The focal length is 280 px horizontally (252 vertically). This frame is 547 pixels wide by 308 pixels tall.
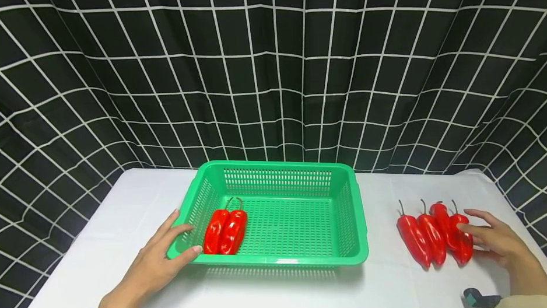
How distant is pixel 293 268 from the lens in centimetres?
52.0

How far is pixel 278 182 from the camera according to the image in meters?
0.662

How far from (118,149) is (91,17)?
0.383m

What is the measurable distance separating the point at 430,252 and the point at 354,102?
0.380 metres

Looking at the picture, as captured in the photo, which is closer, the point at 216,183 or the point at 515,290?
the point at 515,290

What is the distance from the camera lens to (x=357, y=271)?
520mm

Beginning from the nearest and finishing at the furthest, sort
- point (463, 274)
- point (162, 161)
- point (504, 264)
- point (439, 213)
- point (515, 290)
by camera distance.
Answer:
1. point (515, 290)
2. point (504, 264)
3. point (463, 274)
4. point (439, 213)
5. point (162, 161)

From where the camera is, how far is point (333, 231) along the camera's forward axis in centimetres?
58.7

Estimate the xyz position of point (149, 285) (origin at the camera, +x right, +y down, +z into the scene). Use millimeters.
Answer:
(-185, 218, 423)

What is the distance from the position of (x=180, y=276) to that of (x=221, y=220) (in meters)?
0.137

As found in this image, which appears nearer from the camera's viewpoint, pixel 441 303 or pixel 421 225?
pixel 441 303

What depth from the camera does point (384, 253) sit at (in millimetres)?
547

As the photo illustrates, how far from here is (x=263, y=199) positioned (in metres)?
0.677

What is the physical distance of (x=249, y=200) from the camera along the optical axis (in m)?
0.675

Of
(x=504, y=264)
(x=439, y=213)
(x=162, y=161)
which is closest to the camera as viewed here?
(x=504, y=264)

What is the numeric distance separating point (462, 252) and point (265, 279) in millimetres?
402

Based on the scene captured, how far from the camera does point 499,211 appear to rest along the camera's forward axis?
0.606 meters

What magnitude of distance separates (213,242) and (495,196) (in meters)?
0.687

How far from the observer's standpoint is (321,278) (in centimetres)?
51.9

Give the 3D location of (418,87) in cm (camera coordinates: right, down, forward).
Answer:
(29.6, -15.1, 54.9)

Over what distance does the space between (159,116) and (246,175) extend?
0.241m

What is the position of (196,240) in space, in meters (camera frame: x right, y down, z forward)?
(-0.147, 0.185, 0.540)

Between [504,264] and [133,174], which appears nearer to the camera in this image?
[504,264]
